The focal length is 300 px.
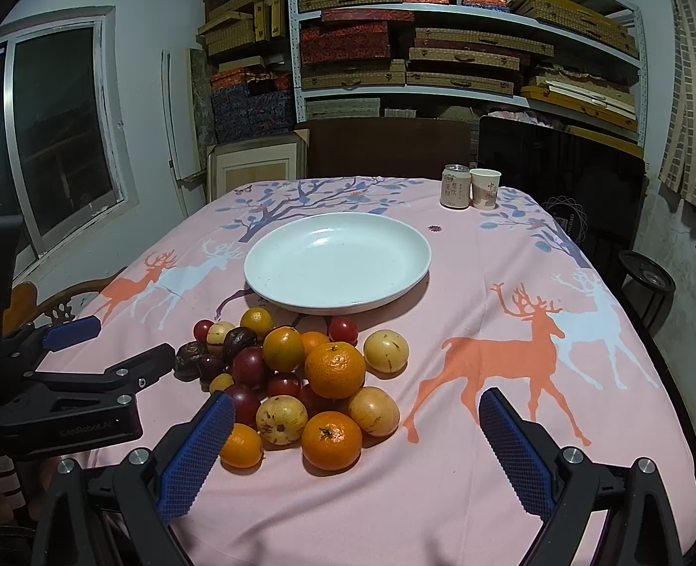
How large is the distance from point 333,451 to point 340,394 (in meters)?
0.044

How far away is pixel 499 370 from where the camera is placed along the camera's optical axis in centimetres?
26.5

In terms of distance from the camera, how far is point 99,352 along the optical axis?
1.008 feet

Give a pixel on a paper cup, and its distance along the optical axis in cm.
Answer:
[485,188], 59.4 cm

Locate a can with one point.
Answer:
[455, 187]

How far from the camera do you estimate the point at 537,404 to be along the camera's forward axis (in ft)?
0.731

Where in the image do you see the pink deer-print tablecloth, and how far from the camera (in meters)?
(447, 480), 0.178 meters

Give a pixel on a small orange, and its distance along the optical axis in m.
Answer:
[241, 446], 0.189 m

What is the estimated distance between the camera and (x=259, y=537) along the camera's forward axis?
0.146 metres

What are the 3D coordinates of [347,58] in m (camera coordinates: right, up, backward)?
(-0.016, 1.066, -1.155)

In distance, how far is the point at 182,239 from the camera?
57.0cm

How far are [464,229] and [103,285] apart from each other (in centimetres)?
92.0

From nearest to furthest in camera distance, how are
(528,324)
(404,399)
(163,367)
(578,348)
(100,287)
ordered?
(163,367)
(404,399)
(578,348)
(528,324)
(100,287)

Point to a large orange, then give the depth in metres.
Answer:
(335, 369), 0.213 metres

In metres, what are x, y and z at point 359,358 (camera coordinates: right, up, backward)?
(0.008, -0.057, -0.225)

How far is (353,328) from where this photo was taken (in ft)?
1.003

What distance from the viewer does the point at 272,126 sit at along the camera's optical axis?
1570 mm

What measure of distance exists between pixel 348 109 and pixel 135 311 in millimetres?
1433

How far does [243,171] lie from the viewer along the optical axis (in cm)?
157.3

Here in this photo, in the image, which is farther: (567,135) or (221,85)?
(221,85)

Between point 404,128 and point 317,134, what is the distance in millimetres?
449

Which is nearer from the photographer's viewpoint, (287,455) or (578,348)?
(287,455)
